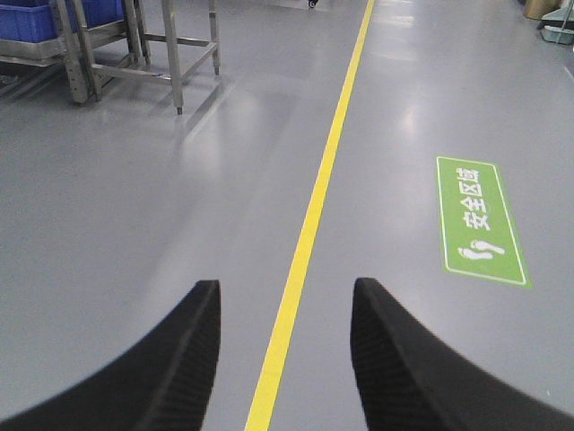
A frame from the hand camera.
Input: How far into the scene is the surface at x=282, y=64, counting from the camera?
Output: 3.05 meters
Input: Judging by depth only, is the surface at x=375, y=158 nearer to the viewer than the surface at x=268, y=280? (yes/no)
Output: no
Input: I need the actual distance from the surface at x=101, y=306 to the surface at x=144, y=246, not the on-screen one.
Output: 0.28 meters
